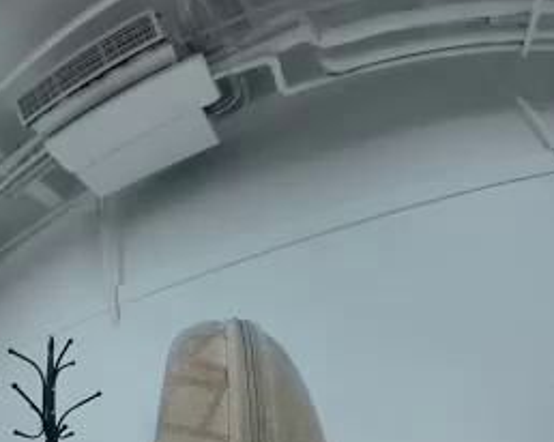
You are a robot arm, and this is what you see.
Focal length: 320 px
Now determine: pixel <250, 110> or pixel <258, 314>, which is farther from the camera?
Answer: The more distant is pixel <250, 110>.
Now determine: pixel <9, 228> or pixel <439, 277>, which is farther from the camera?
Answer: The more distant is pixel <9, 228>.
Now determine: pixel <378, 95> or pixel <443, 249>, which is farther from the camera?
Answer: The more distant is pixel <378, 95>.
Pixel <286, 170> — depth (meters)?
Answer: Roughly 2.20 m from the viewpoint.
